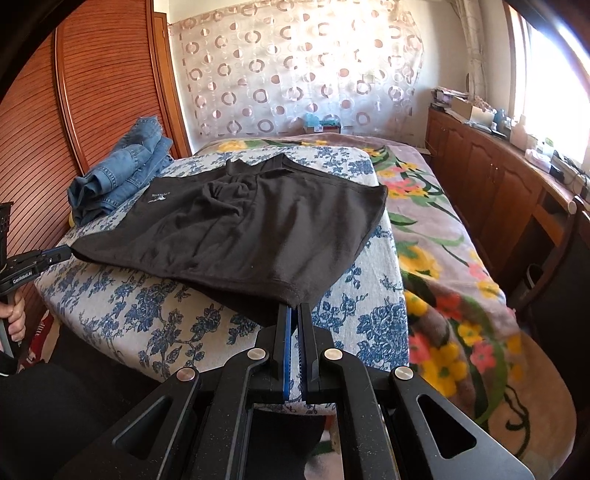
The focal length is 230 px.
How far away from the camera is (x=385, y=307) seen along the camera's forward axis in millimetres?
208

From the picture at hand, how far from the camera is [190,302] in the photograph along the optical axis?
0.752 feet

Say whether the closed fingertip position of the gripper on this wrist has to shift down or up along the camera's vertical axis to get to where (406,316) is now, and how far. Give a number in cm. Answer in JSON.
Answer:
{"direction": "down", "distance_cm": 2.5}

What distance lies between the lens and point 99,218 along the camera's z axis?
0.370m

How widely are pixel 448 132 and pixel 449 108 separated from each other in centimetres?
25.0

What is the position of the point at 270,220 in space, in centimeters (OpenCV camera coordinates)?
(-2.8, -3.8, 27.4)

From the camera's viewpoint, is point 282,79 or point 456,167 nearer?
point 456,167

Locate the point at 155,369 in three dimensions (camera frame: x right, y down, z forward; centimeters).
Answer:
(-13.6, 11.5, 17.5)

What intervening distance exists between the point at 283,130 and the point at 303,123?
208 mm

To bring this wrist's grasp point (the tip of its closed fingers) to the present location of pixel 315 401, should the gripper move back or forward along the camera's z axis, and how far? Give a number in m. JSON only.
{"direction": "back", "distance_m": 0.062}

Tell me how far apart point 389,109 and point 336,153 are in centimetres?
179.8

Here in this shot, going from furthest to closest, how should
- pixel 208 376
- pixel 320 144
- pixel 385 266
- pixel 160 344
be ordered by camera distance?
pixel 320 144 → pixel 385 266 → pixel 160 344 → pixel 208 376

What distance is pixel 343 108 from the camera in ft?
5.878

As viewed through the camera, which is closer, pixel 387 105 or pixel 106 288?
pixel 106 288

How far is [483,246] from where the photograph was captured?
110.3 cm

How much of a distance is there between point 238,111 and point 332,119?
0.932 meters

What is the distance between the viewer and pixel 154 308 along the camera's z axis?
0.224 metres

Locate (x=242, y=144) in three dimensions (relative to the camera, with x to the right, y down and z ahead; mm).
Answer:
(-338, -720, 1385)

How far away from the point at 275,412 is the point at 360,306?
0.412 feet

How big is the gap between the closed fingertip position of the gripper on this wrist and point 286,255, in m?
0.095

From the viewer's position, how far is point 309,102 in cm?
181.0

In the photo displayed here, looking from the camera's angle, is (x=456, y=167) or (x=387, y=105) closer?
(x=456, y=167)

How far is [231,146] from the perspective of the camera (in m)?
1.364

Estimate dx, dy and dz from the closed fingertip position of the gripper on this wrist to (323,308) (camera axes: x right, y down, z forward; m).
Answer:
(0.028, 0.017, 0.086)

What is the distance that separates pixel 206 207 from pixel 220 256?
0.107m

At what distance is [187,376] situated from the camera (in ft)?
0.211

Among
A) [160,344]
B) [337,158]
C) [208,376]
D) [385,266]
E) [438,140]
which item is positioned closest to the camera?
[208,376]
